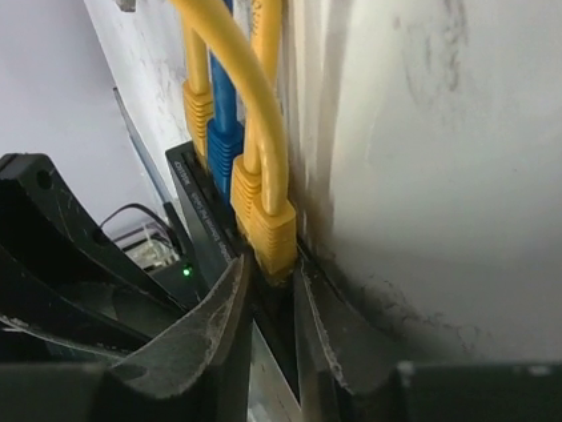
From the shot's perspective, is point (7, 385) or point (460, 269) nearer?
point (7, 385)

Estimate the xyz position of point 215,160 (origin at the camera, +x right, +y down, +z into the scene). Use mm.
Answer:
(-19, -14, 148)

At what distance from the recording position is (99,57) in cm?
67.5

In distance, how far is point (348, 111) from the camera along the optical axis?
0.10 m

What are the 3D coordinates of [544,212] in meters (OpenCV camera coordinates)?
(0.032, 0.000, 0.063)

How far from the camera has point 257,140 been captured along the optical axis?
0.11 metres

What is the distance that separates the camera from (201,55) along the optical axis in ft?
0.44

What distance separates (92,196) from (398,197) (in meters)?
0.81

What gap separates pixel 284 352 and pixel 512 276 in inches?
3.23

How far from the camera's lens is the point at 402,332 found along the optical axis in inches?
4.76

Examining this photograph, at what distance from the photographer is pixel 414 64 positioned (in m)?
0.07

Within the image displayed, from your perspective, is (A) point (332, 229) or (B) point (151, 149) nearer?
(A) point (332, 229)

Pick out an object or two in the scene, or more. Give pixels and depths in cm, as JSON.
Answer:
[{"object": "yellow plug", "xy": [272, 233], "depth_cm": 13.0}]

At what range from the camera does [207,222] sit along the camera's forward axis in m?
0.17

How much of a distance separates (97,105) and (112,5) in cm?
40.1

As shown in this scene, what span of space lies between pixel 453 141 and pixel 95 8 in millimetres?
492

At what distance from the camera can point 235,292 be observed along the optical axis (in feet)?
0.39
